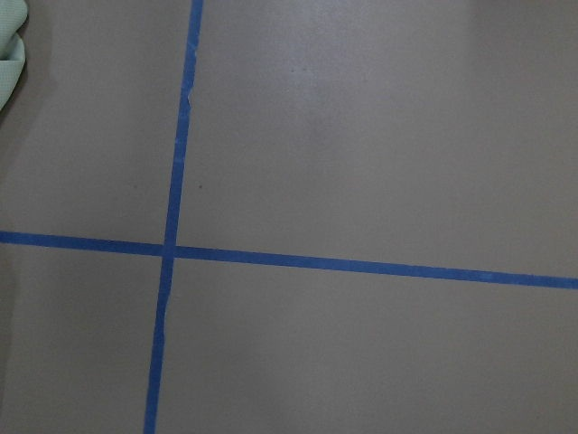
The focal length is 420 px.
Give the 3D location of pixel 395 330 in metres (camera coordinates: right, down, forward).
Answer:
(0.092, 0.101, 0.367)

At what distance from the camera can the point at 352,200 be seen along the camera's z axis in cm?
36.9

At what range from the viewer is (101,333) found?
0.348m

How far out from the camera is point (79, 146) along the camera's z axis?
1.159 feet

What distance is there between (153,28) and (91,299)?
23.8cm

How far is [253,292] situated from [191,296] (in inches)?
2.05

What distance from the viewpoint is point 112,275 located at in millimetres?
351

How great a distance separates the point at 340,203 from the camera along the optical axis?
1.207ft

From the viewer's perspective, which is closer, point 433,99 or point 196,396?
point 196,396

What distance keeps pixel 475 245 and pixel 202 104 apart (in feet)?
0.893

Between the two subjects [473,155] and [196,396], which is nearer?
[196,396]

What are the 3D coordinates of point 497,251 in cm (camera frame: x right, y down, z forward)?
(18.7, 3.3, 37.6)

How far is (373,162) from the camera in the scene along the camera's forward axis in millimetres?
372

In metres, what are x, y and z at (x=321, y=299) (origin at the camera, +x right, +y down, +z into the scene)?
(0.028, 0.073, 0.363)

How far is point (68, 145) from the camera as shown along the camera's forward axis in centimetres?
35.3

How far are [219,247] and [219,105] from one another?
0.123m

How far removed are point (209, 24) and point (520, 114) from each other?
29.3 centimetres

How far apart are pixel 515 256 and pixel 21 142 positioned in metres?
0.441

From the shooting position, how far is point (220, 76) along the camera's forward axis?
1.197 feet

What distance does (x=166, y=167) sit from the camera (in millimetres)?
358
